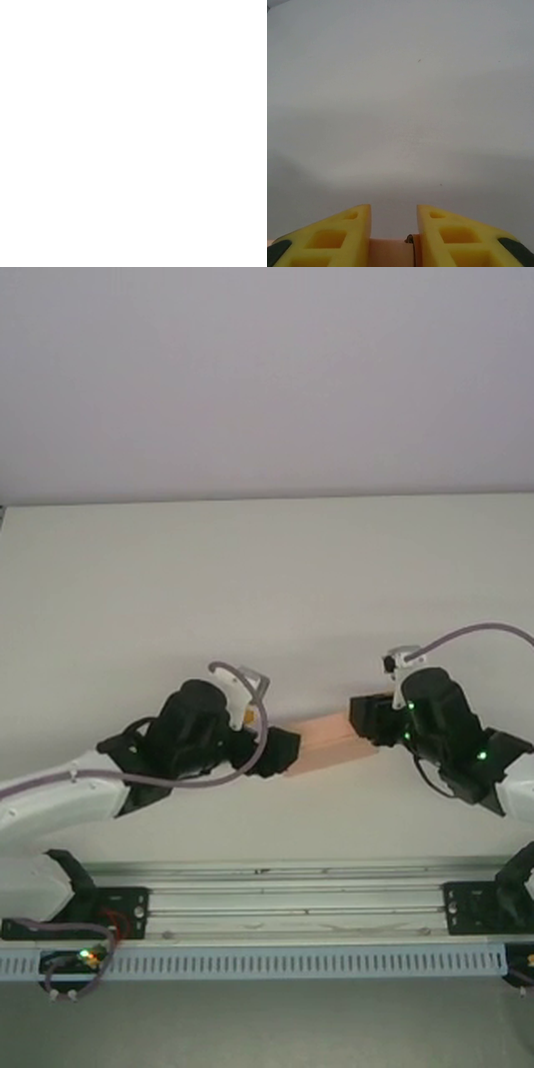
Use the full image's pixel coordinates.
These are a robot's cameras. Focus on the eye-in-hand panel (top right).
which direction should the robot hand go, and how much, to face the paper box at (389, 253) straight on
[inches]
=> left 0.1 inches, then down 0.2 inches
